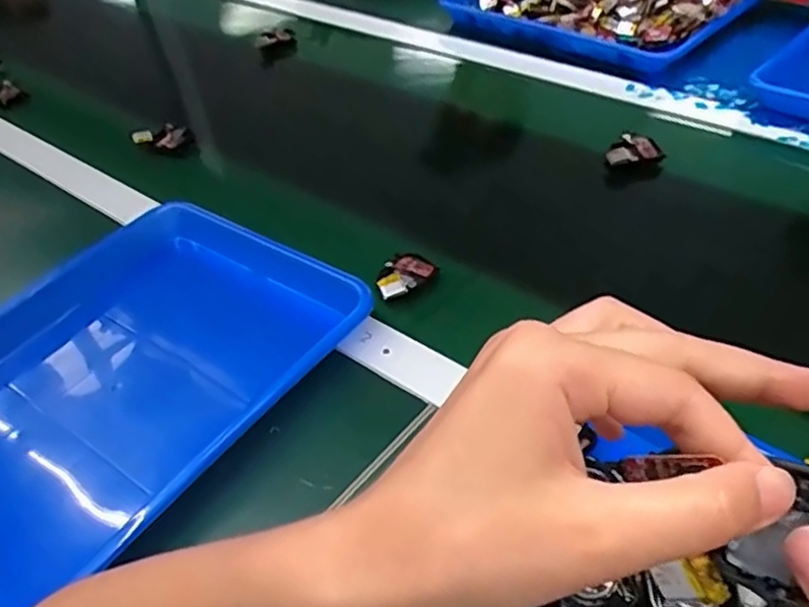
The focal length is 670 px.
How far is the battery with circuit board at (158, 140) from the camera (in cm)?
77.4
